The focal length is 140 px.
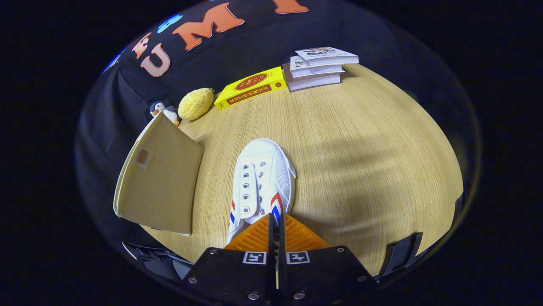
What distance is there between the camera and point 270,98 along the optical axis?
36.6cm

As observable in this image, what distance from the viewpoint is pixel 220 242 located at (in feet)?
0.594

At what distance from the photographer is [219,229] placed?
197 millimetres

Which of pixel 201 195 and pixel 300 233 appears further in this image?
pixel 201 195

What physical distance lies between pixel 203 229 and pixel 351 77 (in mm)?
588

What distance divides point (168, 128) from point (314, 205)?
1.082 ft

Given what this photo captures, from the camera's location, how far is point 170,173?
21.8 centimetres

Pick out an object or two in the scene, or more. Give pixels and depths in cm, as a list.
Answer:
- yellow plush (195, 103): 43.9 cm
- small penguin toy (167, 111): 53.5 cm
- beige storage box (159, 178): 18.8 cm
- white canvas shoe (263, 174): 17.9 cm
- yellow book (250, 88): 38.5 cm
- wooden table (360, 140): 19.7 cm

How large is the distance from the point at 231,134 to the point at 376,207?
33.9cm

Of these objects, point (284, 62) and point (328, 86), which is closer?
point (328, 86)

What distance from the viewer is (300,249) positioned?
0.260ft

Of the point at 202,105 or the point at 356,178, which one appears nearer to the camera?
the point at 356,178

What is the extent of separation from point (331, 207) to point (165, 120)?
1.206 feet

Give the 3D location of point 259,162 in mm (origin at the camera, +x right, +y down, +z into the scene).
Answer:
(-23, 6, 192)

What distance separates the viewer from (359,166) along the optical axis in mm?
177

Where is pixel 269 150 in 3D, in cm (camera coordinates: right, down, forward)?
(-1.0, -1.3, 19.9)

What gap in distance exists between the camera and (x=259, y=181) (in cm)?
17.6

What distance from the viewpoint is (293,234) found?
0.101 metres
